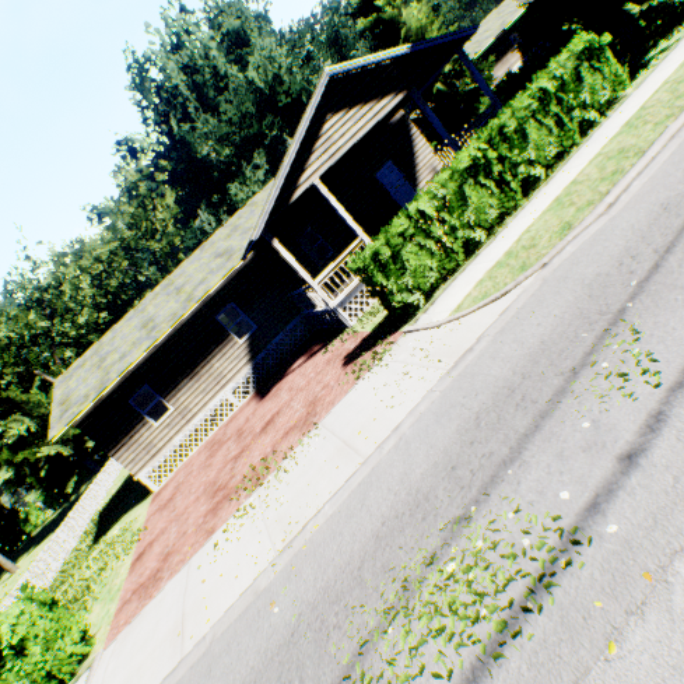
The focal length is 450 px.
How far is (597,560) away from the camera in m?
3.55

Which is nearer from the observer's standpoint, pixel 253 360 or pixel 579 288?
pixel 579 288

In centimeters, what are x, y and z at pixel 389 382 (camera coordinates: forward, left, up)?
(930, -98, -86)

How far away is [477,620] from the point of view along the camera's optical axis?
3852 mm

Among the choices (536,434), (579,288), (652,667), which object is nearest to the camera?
(652,667)

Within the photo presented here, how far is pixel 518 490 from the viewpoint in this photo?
15.3ft

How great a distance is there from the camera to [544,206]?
423 inches

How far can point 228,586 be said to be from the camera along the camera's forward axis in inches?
294

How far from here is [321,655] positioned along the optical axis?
4819 mm

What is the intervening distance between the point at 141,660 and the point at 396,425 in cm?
614

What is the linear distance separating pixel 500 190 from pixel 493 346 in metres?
7.33

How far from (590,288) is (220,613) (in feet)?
25.0

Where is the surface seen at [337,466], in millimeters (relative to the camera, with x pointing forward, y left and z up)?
(8029, 84, -2273)

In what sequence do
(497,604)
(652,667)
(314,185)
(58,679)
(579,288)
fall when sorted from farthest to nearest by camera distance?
(314,185) > (58,679) > (579,288) > (497,604) > (652,667)

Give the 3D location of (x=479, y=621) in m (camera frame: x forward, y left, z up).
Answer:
(3.84, -1.19, -2.44)

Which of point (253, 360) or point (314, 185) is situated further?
point (253, 360)

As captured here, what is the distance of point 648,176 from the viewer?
8298 mm

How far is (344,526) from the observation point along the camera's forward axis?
21.1 ft

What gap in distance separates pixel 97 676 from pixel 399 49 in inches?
754

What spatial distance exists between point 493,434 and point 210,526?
780cm

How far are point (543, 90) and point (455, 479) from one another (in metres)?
11.8

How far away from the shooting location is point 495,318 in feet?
26.8

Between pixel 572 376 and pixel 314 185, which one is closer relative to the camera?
pixel 572 376
